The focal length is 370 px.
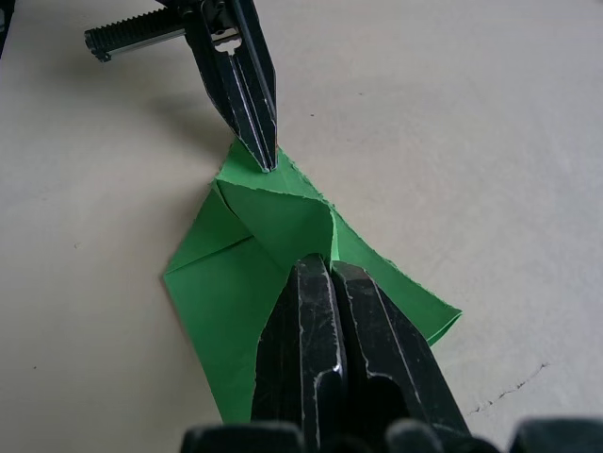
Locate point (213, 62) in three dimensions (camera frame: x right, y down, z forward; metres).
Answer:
(-0.037, -0.067, 0.153)

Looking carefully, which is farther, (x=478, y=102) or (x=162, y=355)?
(x=478, y=102)

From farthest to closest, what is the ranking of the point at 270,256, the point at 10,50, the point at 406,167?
the point at 10,50 → the point at 406,167 → the point at 270,256

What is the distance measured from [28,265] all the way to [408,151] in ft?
0.587

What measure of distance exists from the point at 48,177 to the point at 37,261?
1.92 inches

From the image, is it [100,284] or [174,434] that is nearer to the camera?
[174,434]

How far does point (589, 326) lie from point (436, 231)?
2.57 inches

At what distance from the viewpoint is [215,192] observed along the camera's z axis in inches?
6.72

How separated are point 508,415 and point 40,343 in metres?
0.164

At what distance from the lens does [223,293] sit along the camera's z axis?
14.0cm

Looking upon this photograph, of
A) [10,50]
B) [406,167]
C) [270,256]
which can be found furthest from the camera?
[10,50]

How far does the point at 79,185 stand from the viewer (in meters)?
0.175

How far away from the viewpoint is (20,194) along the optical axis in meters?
0.169

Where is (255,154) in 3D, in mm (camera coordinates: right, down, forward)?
(-21, -31, 164)

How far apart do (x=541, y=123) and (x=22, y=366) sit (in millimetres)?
261

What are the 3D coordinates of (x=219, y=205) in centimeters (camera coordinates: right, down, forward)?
(-3.7, -0.8, 16.5)

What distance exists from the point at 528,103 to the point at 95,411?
0.826ft

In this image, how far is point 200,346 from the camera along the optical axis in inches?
5.16

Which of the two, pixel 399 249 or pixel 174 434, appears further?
pixel 399 249

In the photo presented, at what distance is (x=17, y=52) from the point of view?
0.233 metres

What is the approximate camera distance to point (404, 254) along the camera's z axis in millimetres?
154

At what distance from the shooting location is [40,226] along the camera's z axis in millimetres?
160

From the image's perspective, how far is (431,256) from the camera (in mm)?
153
